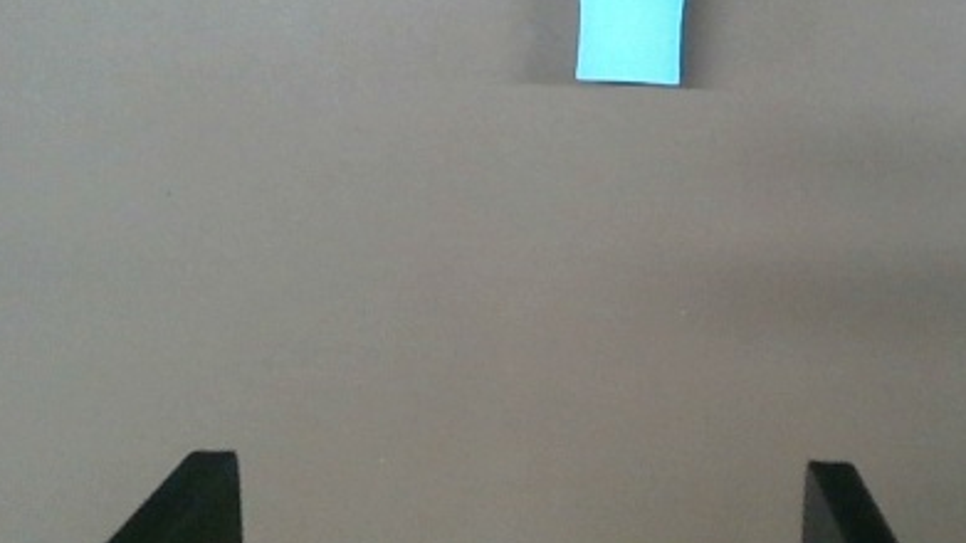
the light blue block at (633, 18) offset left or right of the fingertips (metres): 0.039 right
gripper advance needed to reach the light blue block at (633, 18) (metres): 0.404
